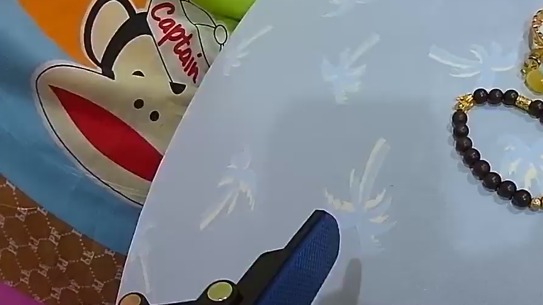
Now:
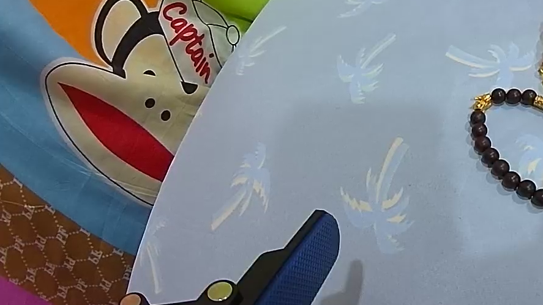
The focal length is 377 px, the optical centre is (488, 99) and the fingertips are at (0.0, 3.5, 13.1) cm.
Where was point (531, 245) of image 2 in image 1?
[511, 245]
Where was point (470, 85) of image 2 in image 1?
[452, 85]
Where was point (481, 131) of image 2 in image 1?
[463, 131]
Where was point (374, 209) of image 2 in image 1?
[357, 210]
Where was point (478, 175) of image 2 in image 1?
[459, 175]
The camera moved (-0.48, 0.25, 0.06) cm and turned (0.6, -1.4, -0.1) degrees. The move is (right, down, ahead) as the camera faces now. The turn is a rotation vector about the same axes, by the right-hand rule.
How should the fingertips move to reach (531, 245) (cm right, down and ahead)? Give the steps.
Same point in image 1: (511, 245)
Lens distortion: too large to triangulate
Estimated depth ~ 15.2 cm
Right of the camera ~ 1.8 cm
Down from the camera ~ 6.2 cm
Offset = (right, down, depth) - fingertips = (1.8, 6.2, 15.2) - (0.0, 3.5, 13.1) = (1.8, 2.7, 2.1) cm
Is that point where the fingertips would close? no
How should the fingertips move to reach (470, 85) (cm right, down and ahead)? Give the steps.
Same point in image 1: (452, 85)
Lens distortion: small
Corrected for the turn = (452, 85) rotated by (-0.6, 1.4, 0.1) degrees = (461, 89)
Parallax in x = 461 - 470 = -9 px, too small to triangulate
Estimated depth ~ 20.9 cm
Right of the camera = (x - centre x) * depth / focal length = (470 - 488) * 20.9 / 377 = -1.0 cm
Down from the camera = (y - centre y) * depth / focal length = (85 - 99) * 20.9 / 377 = -0.8 cm
Offset = (right, down, depth) - fingertips = (-1.0, -0.8, 20.9) - (0.0, 3.5, 13.1) = (-1.0, -4.3, 7.8) cm
Is that point where the fingertips would close? no
